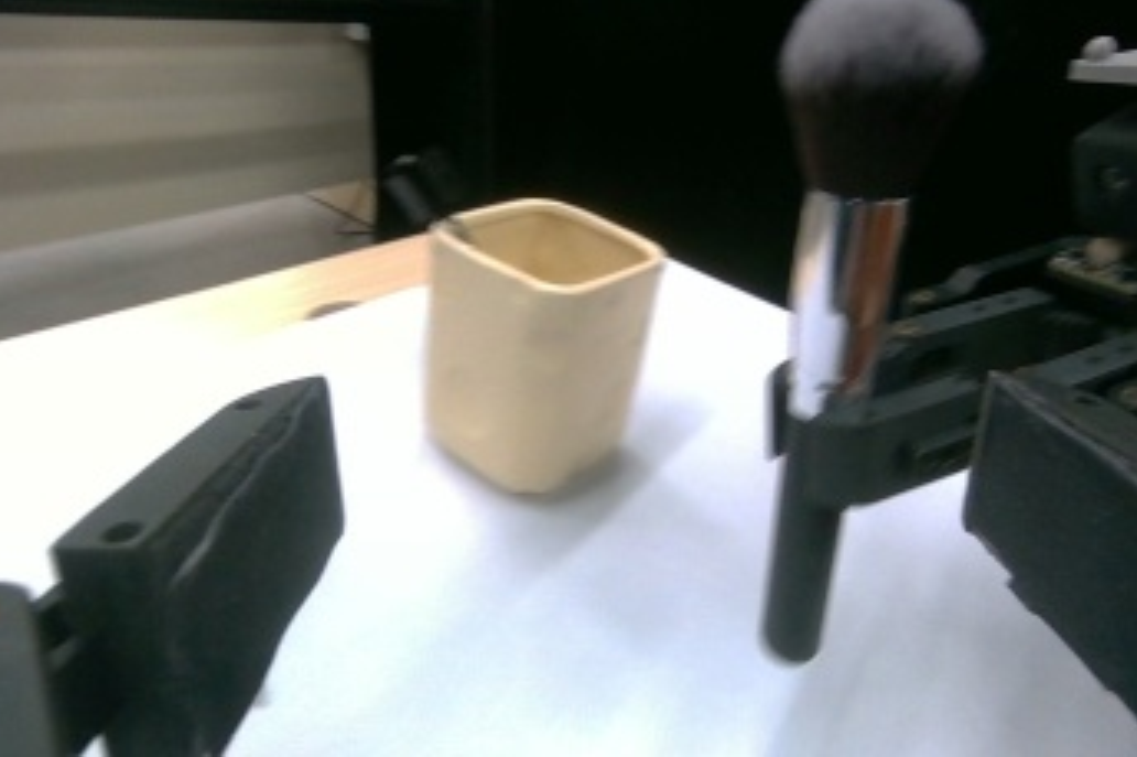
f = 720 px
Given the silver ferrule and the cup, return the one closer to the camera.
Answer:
Pretty sure it's the silver ferrule.
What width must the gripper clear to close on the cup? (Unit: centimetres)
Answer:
Around 9.4cm across.
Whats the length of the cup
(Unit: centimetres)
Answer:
Probably 13.8cm.
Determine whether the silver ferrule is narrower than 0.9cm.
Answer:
Nope
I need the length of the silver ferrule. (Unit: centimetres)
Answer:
It's 4.8cm long.
